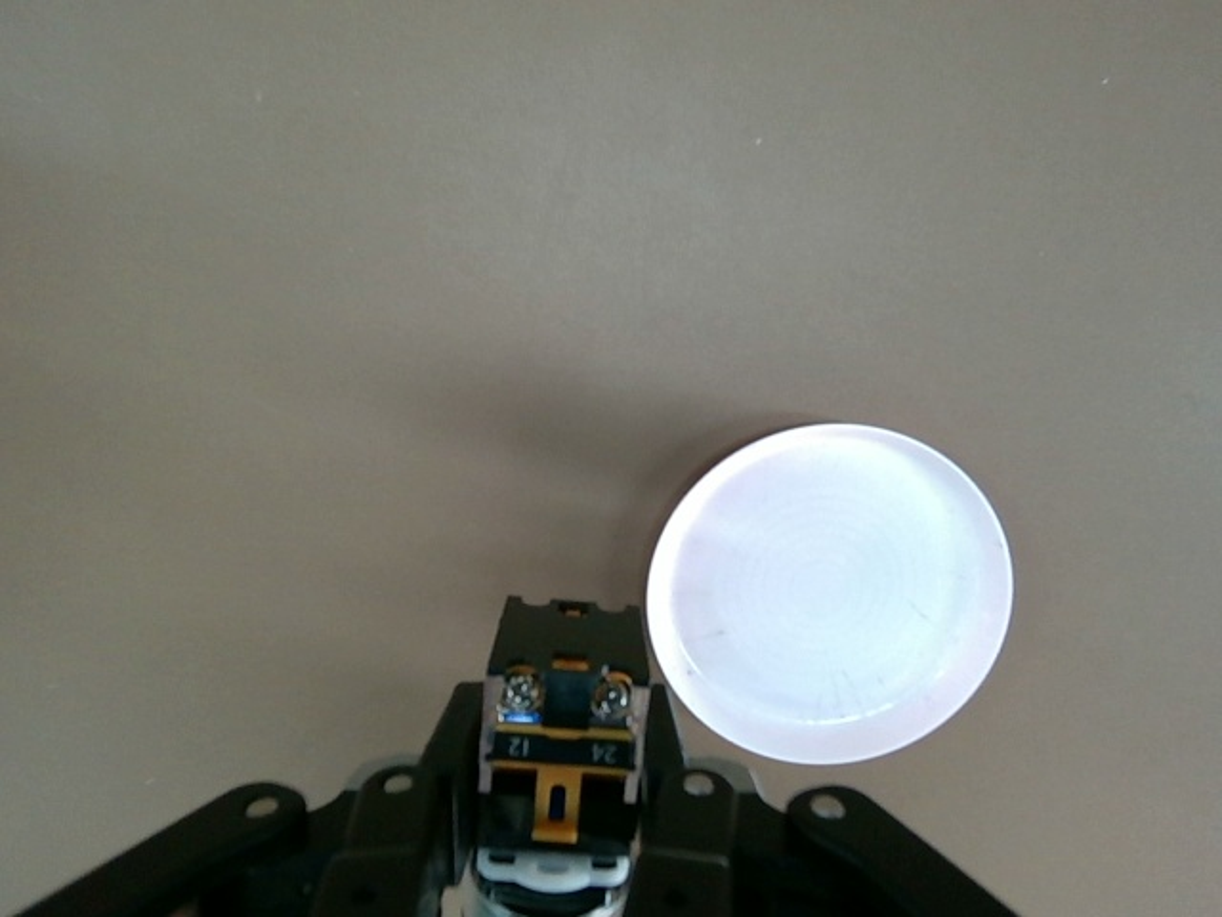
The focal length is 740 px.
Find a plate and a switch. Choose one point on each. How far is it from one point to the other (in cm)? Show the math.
Plate: at (831, 595), depth: about 38.8 cm
Switch: at (562, 736), depth: about 12.4 cm
Offset across the image: about 12.5 cm
Depth offset = 38.8 - 12.4 = 26.4 cm
Total distance = sqrt(offset across the image^2 + depth offset^2) = sqrt(12.5^2 + 26.4^2) = 29.2 cm
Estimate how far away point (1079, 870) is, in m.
0.423
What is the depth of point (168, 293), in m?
0.376
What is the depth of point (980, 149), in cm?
34.8
